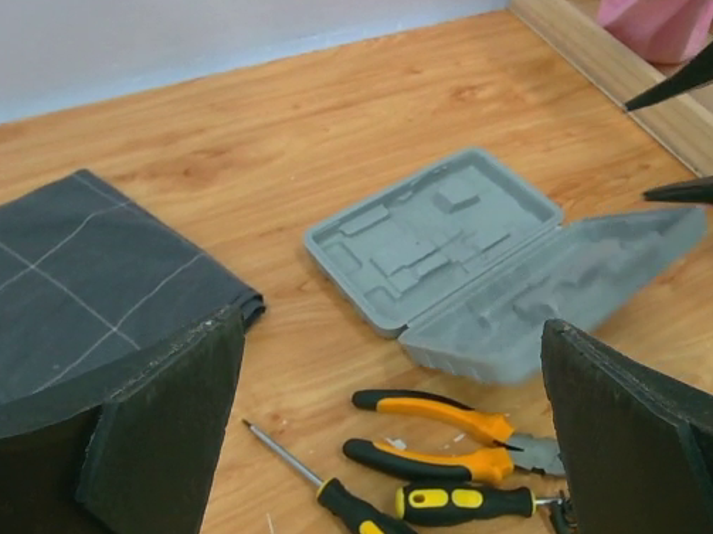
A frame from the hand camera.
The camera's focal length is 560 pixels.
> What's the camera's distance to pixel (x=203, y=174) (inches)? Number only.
21.1
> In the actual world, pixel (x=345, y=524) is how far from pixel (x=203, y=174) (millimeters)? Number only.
347
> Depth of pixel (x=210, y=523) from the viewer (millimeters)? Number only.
341
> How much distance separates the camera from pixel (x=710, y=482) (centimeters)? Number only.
6.6
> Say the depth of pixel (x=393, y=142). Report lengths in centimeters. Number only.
56.5
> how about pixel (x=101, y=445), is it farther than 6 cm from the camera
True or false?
True
